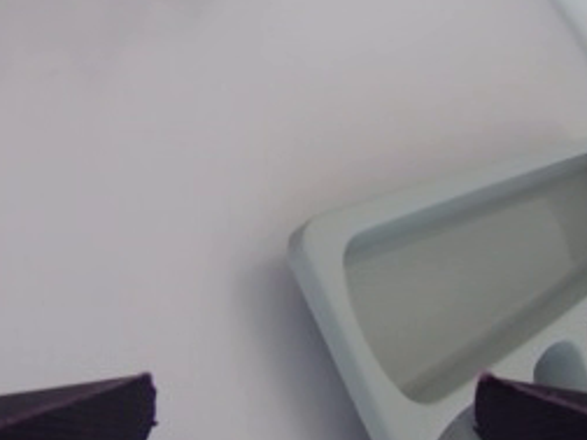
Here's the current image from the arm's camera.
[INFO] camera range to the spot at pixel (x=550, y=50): 490 millimetres
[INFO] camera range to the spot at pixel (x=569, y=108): 448 millimetres
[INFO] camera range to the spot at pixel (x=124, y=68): 222 millimetres
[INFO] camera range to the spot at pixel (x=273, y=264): 218 millimetres
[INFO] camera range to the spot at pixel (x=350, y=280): 231 millimetres
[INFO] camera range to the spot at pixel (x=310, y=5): 308 millimetres
